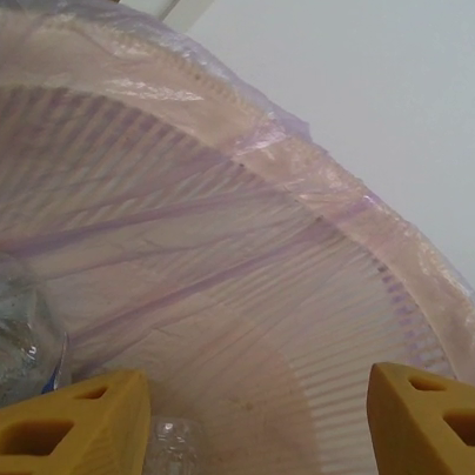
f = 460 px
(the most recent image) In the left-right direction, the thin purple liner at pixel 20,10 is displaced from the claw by 2.1 inches to the left.
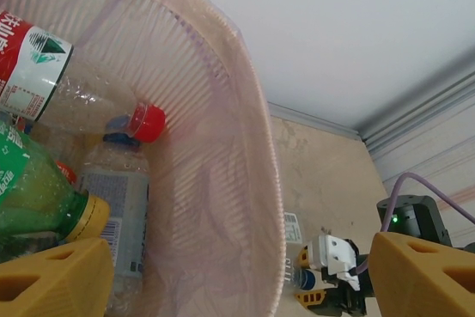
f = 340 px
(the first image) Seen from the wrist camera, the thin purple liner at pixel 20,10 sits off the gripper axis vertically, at 2.7 inches up.
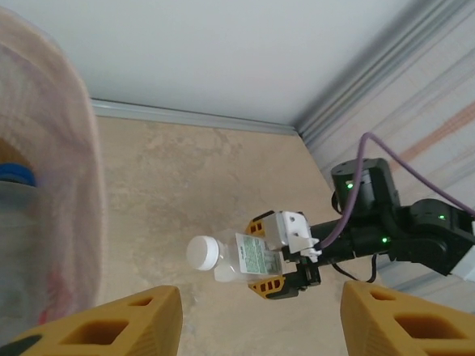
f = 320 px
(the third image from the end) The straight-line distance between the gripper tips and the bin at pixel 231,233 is 4.3 inches.
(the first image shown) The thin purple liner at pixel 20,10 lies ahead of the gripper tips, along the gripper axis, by 1.8 inches.
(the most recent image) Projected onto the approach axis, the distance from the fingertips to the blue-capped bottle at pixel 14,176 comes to 5.3 inches.
